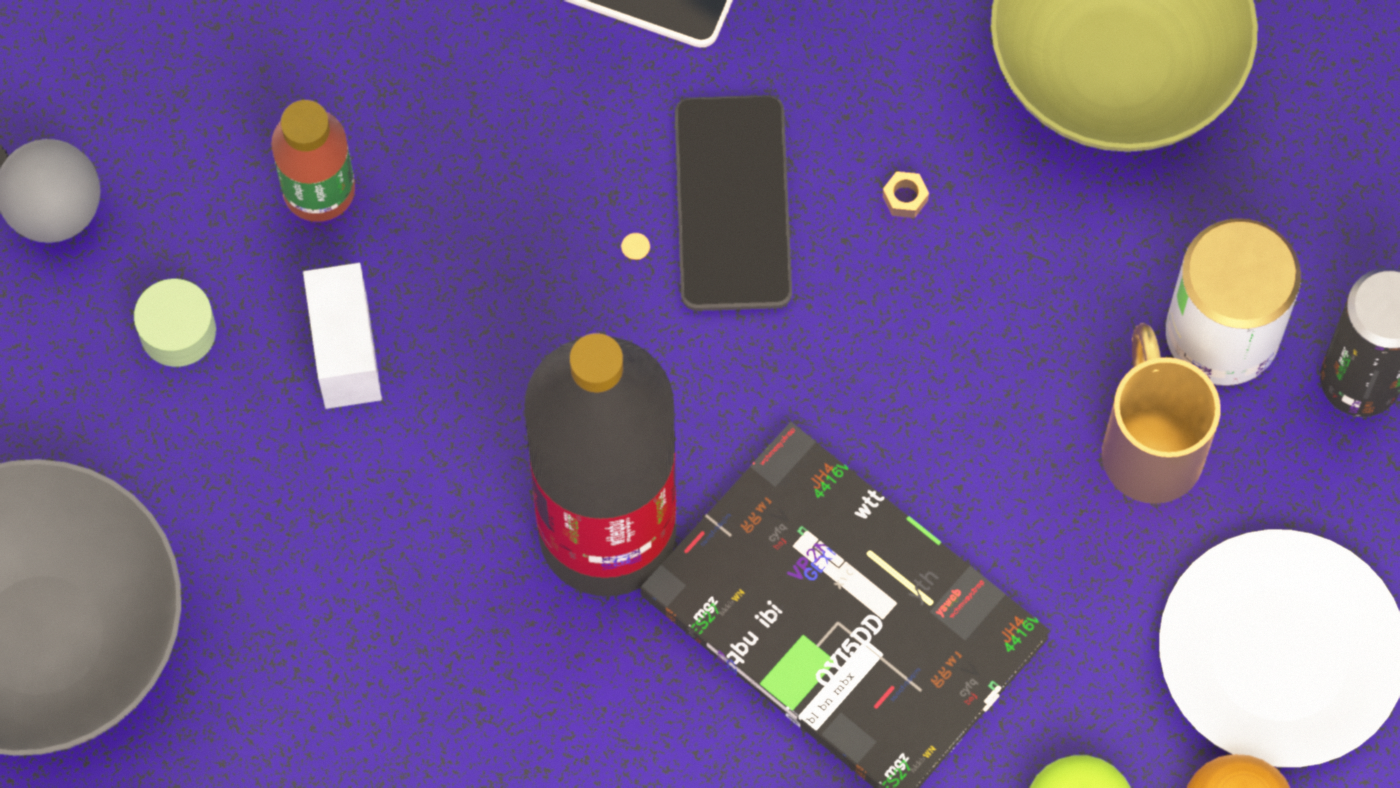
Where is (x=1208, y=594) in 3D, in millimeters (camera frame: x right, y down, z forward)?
(321, 126, 2687)

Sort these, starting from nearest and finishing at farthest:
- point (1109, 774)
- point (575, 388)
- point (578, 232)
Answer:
1. point (575, 388)
2. point (1109, 774)
3. point (578, 232)

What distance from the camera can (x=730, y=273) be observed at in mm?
2766

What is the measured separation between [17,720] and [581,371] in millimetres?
482

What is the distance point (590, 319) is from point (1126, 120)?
0.378m

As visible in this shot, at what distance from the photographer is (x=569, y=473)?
2.486 metres

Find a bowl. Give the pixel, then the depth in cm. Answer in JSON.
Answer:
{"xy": [1125, 65], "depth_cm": 282.2}

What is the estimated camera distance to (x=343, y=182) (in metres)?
2.752

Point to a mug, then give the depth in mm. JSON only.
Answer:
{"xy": [1159, 425], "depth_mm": 2734}

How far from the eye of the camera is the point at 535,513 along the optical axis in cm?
271.7

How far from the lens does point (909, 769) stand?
8.664 ft

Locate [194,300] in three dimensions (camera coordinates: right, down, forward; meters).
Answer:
(-0.325, -0.060, 2.737)

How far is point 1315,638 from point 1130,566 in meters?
0.125

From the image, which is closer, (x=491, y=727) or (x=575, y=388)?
(x=575, y=388)

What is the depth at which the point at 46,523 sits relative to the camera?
269.3 cm

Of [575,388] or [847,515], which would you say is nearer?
[575,388]

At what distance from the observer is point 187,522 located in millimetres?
2715

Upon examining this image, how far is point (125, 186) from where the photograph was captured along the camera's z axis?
2796 mm

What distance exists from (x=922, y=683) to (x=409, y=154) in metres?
0.494
